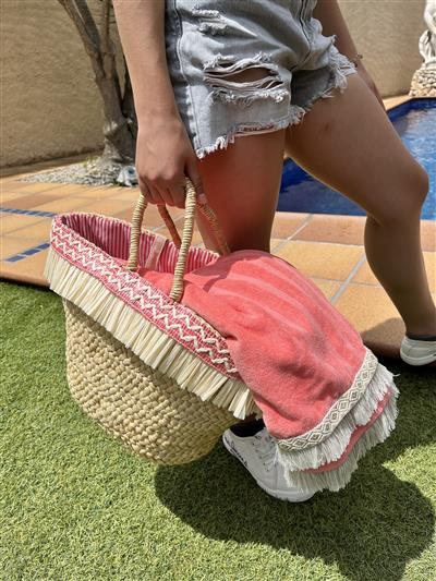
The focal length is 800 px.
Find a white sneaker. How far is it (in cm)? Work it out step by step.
Pixel: (263, 463)
Edge pixels: (229, 428), (299, 501)
Apparent span = √((299 - 229)² + (501 - 428)²) = 101 px
True span ≈ 19.6 cm
Depth = focal length × true span / apparent span = 800 × 19.6 / 101 = 155.2 cm
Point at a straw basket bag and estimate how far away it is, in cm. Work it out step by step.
Pixel: (143, 335)
Edge pixels: (97, 215), (191, 459)
Apparent span = √((191 - 97)² + (459 - 215)²) = 261 px
True span ≈ 41.7 cm
Depth = focal length × true span / apparent span = 800 × 41.7 / 261 = 127.8 cm
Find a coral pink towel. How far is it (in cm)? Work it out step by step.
Pixel: (294, 363)
Edge pixels: (218, 258), (360, 455)
Apparent span = √((360 - 218)² + (455 - 258)²) = 243 px
True span ≈ 36.3 cm
Depth = focal length × true span / apparent span = 800 × 36.3 / 243 = 119.5 cm
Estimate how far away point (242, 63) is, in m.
1.24
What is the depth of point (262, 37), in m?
1.27
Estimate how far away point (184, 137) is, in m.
1.25
